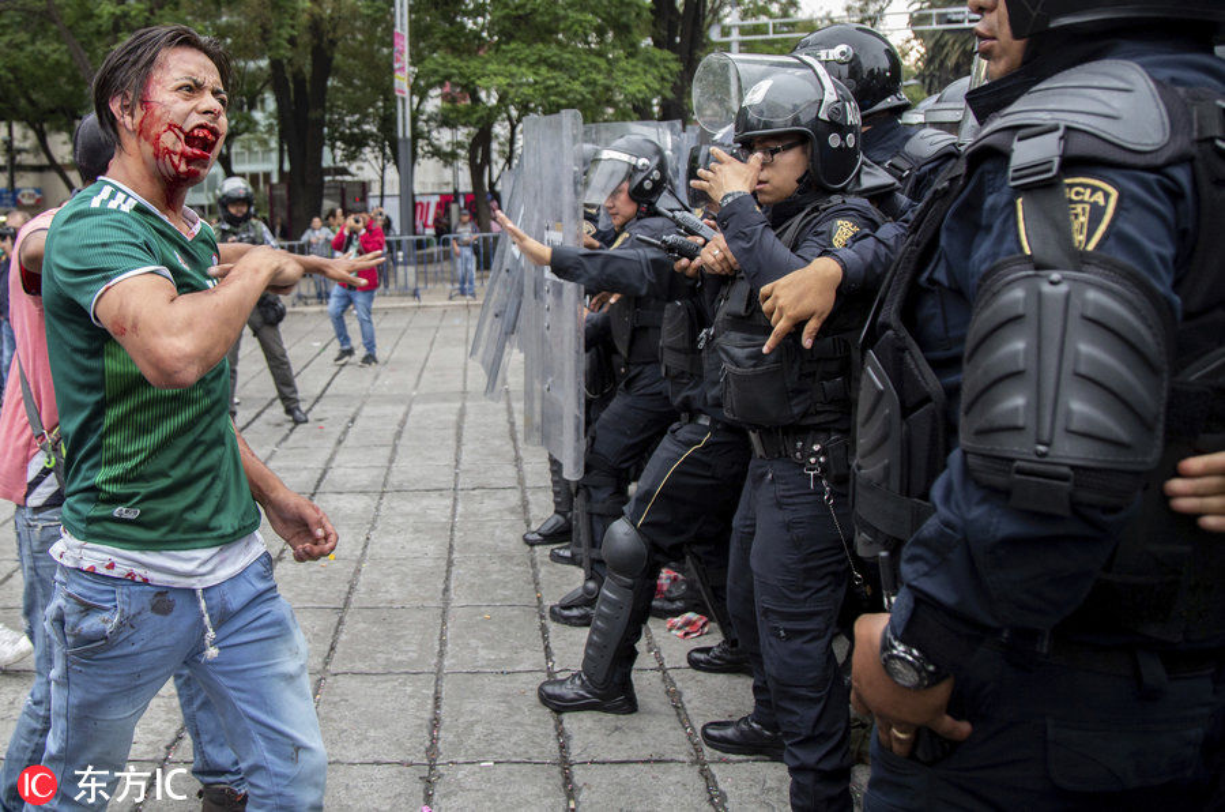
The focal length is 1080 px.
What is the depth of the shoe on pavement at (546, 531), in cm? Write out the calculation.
Opposite edges: (523, 534), (572, 531)
True span ≈ 26.4 cm
Span in pixels = √((572 - 523)² + (534 - 531)²) = 49 px
Depth = focal length × true span / span in pixels = 1080 × 26.4 / 49 = 581.9 cm
